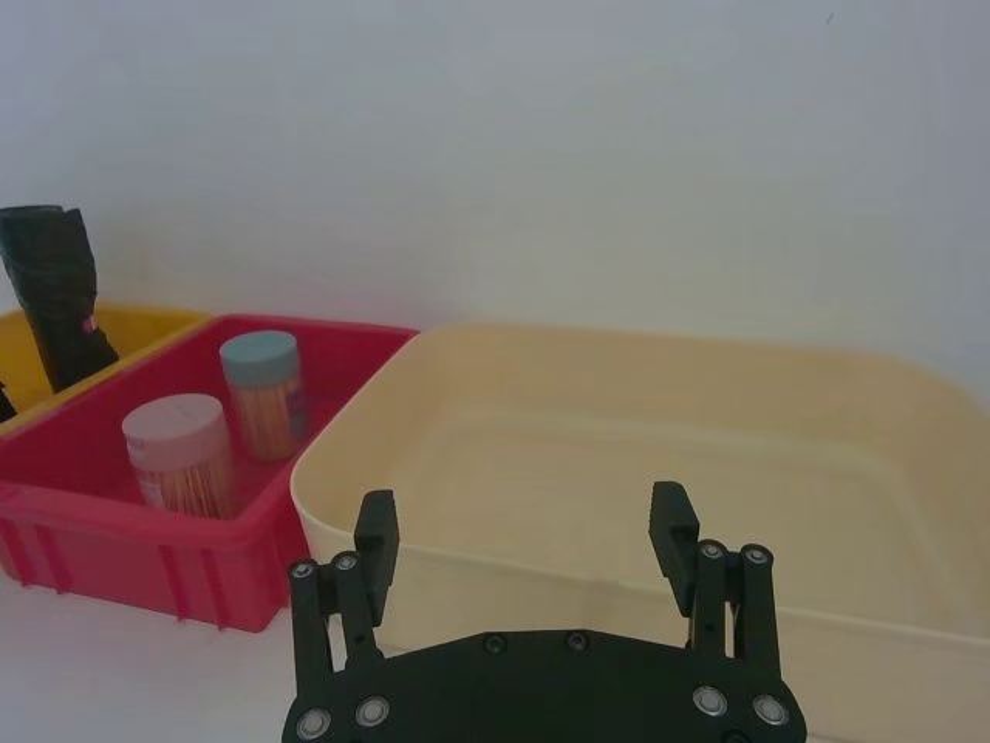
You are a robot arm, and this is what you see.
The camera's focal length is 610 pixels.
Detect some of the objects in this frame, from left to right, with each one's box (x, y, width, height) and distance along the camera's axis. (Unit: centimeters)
- red plastic bin: [0, 316, 415, 316]; 27.5 cm
- yellow plastic bin: [0, 302, 209, 135]; 51.3 cm
- black umbrella: [0, 206, 118, 186]; 41.2 cm
- toothpick container: [122, 393, 113, 126]; 31.0 cm
- toothpick container: [220, 331, 88, 129]; 39.4 cm
- beige plastic bin: [292, 325, 698, 418]; 43.0 cm

